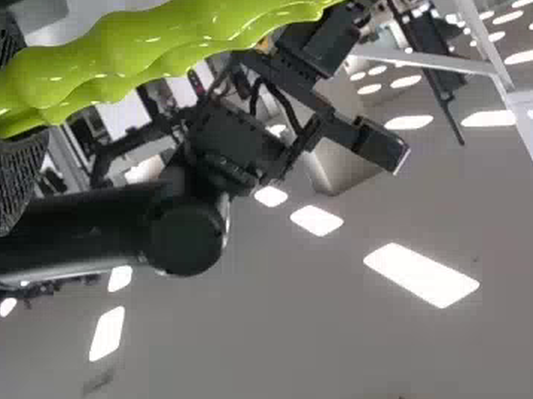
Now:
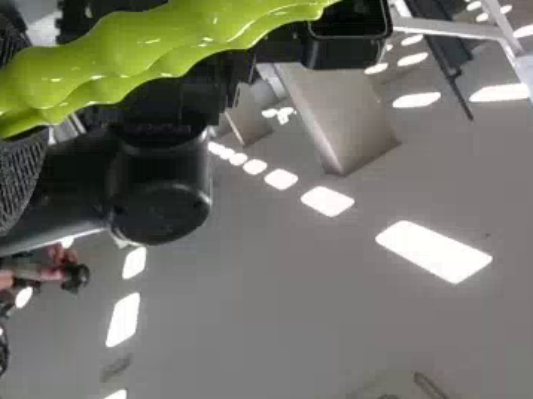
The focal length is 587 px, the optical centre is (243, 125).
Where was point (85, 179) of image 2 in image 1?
moved
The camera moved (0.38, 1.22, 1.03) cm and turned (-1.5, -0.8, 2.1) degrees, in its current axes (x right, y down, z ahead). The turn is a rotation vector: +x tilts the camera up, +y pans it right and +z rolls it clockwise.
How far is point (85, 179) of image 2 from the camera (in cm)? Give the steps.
Same point in image 1: it moved, so can't triangulate
Depth by eye: about 40.3 cm
